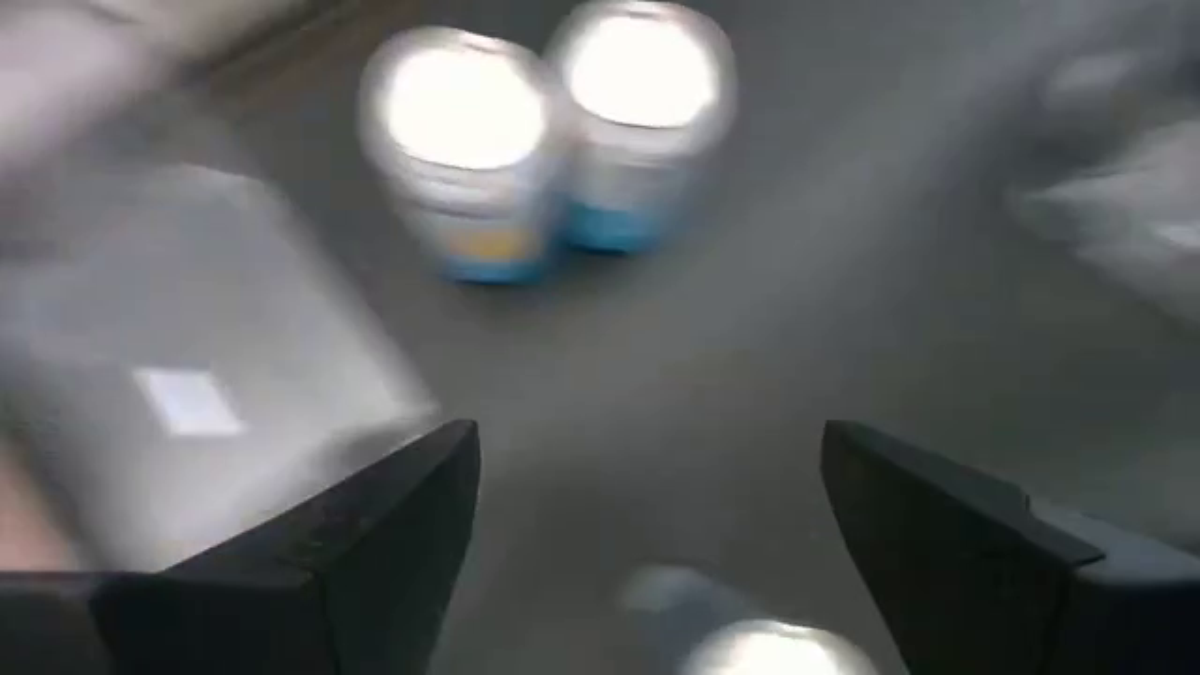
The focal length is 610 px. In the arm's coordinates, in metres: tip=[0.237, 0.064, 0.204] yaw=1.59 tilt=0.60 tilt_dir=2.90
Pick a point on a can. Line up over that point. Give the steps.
Can: at (640, 57)
Spot straight below the gripper: (556, 472)
Offset right in the picture ~ 0.019 m
Offset up in the picture ~ 0.151 m
Picture right, in the arm's axes = (cos(yaw), sin(yaw)) = (cos(1.59), sin(1.59)) = (-0.019, 1.000)
Picture up, in the arm's axes = (-sin(yaw), cos(yaw)) = (-1.000, -0.019)
Move = offset right * picture right + offset up * picture up = 0.019 * (-0.019, 1.000) + 0.151 * (-1.000, -0.019) = (-0.151, 0.016) m
New position = tip + move = (0.237, 0.064) + (-0.151, 0.016) = (0.086, 0.080) m
Length of the move = sqrt((-0.151)**2 + 0.016**2) = 0.152 m
Lined up to begin with (within 0.02 m)? 0.152 >= 0.02, so no
